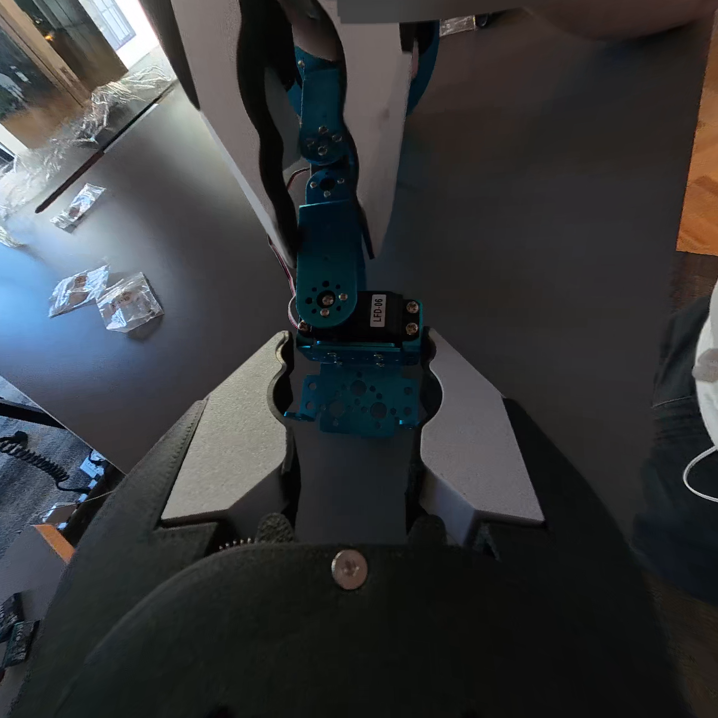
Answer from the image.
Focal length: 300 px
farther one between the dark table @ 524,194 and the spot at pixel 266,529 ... dark table @ 524,194
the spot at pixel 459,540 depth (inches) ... 2.7
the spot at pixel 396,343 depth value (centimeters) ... 13.1
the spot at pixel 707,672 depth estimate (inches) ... 28.7
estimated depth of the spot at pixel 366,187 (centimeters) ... 11.3
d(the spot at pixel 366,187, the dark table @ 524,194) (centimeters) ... 14.3
